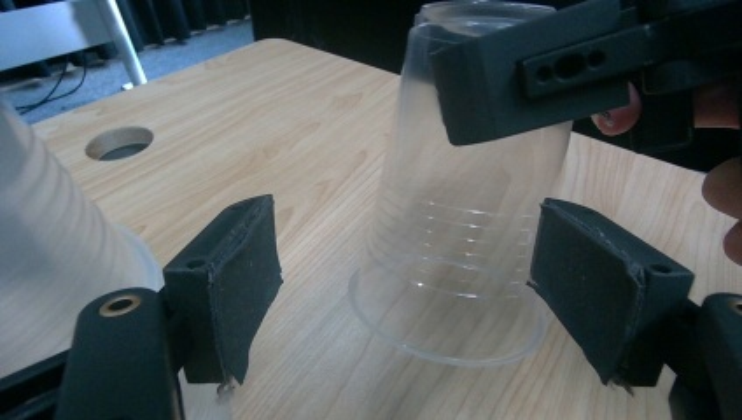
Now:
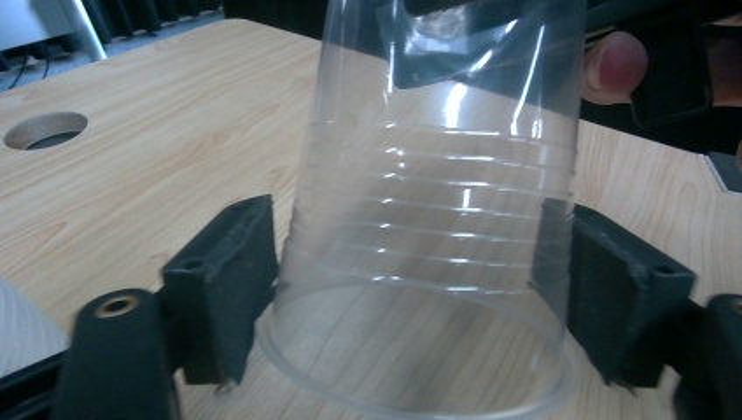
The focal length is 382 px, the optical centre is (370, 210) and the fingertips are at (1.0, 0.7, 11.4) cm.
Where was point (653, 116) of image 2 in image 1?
[650, 146]
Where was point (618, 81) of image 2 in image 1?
[621, 120]
